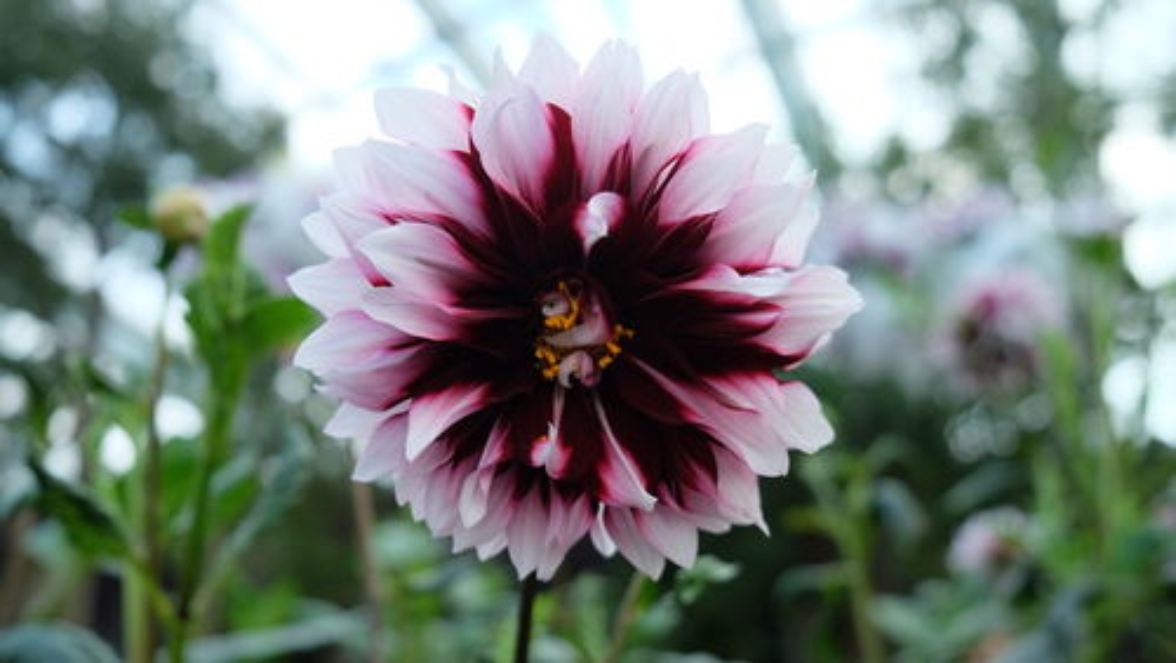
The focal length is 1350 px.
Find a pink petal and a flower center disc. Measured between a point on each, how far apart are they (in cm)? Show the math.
Pink petal: at (730, 424), depth: about 24.2 cm
Flower center disc: at (575, 335), depth: about 24.2 cm
Difference in the image plane: about 3.2 cm
Depth difference = 24.2 - 24.2 = 0.0 cm
Total distance = sqrt(difference in the image plane^2 + depth difference^2) = sqrt(3.2^2 + 0.0^2) = 3.2 cm
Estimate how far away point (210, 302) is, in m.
0.32
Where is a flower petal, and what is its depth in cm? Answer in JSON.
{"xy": [605, 109], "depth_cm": 24.5}
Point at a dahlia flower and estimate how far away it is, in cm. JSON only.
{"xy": [568, 313], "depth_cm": 24.7}
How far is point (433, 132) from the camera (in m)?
0.25
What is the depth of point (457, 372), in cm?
24.6
